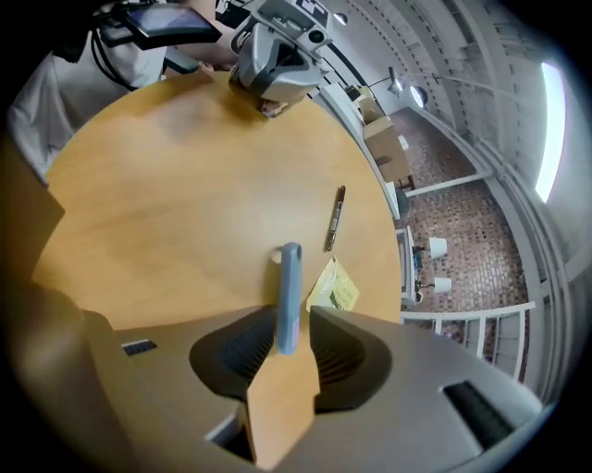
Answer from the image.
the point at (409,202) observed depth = 2126 mm
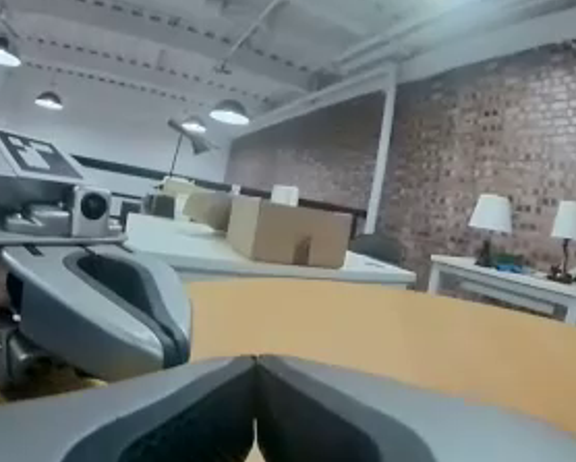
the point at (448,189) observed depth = 2375 mm
